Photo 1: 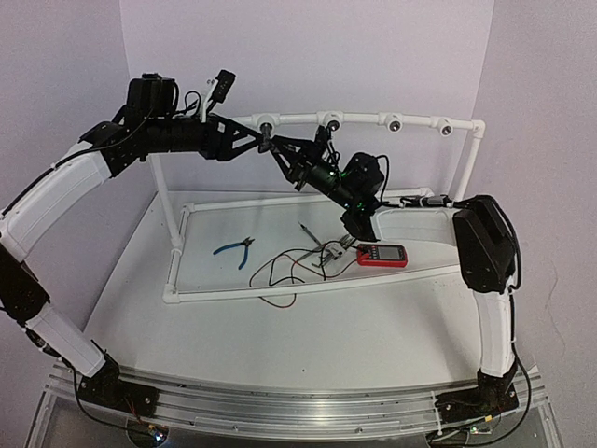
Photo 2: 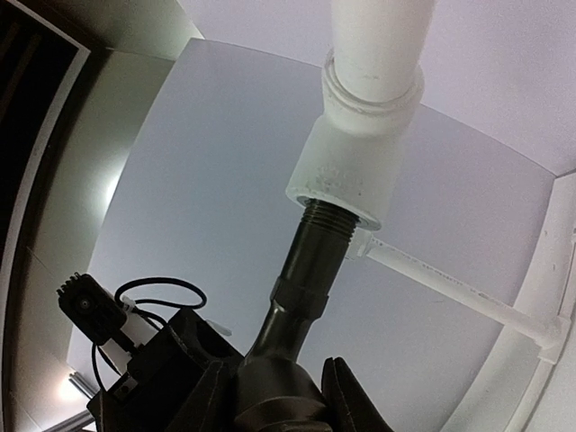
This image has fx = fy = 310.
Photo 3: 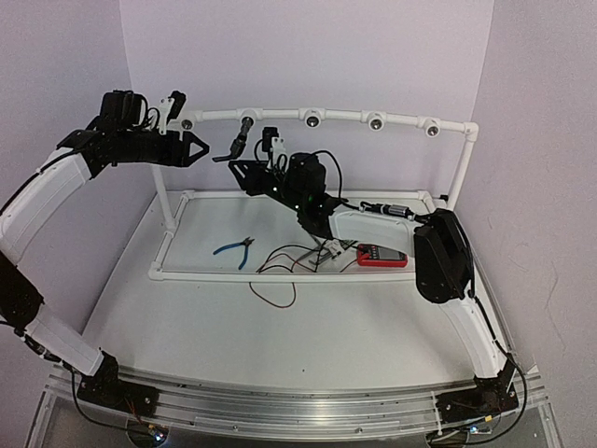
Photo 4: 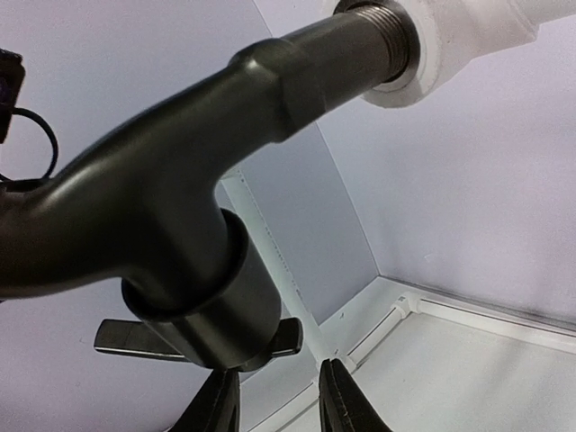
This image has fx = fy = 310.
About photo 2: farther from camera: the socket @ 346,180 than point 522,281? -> No
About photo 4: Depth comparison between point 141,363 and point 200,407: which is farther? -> Point 141,363
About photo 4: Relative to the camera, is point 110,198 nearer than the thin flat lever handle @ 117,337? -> Yes
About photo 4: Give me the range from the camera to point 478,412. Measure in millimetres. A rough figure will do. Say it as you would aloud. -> Two hundred sixty-five millimetres
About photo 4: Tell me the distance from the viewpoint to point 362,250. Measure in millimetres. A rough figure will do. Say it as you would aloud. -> Six hundred forty-seven millimetres
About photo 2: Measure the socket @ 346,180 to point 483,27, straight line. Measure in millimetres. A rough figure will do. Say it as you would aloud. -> Three hundred ninety-eight millimetres
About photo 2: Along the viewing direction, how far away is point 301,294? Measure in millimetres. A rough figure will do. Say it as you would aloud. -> One hundred millimetres
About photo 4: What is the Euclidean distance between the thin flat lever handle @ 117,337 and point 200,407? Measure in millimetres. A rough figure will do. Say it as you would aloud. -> Forty-eight millimetres
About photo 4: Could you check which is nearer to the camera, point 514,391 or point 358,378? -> Point 514,391
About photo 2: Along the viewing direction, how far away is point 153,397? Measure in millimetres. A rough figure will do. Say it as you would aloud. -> One hundred ninety millimetres
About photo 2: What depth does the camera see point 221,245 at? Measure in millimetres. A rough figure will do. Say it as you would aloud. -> Six hundred fifty-three millimetres
